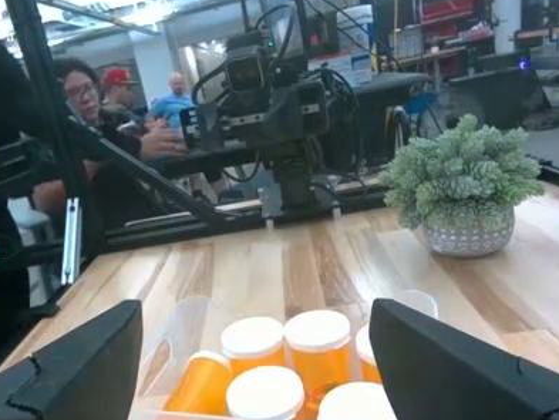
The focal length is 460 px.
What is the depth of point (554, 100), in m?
3.841
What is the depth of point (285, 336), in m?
0.325
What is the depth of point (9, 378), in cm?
6.7
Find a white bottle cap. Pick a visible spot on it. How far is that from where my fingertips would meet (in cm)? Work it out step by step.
Where the fingertips would meet: at (257, 316), depth ≈ 10.9 cm
White bottle cap: at (317, 329), depth ≈ 32.0 cm
Ahead = object depth − fingertip depth = 32.0 − 10.9 = 21.1 cm
Right of the fingertips ≈ 6.2 cm
Down from the fingertips ≈ 4.5 cm
Straight-line distance = √(ahead² + right² + down²) = √(21.1² + 6.2² + 4.5²) = 22.4 cm
